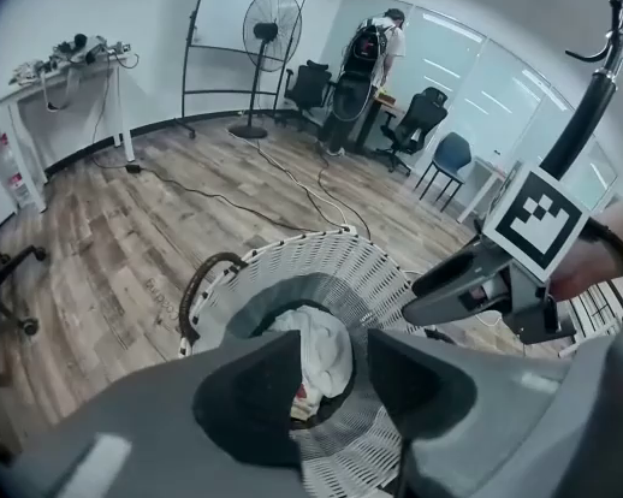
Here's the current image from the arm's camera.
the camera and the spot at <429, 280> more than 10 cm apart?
Yes.
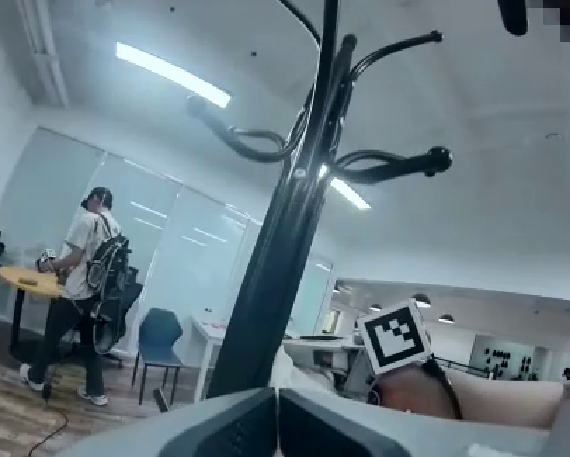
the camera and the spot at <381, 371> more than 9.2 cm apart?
Yes.
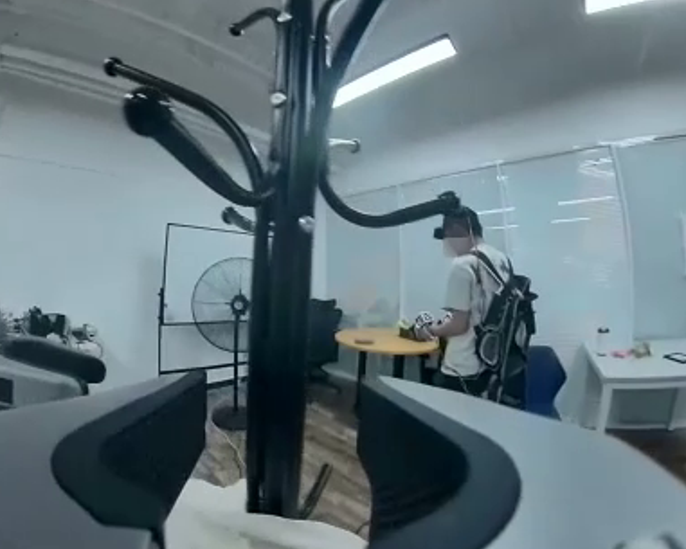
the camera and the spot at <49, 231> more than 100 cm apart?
Yes.
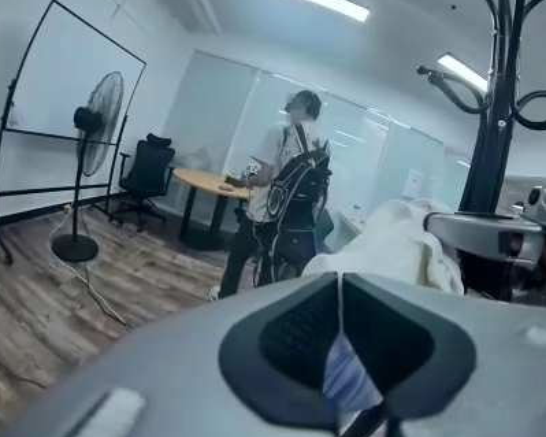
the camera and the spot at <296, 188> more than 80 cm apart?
Yes.
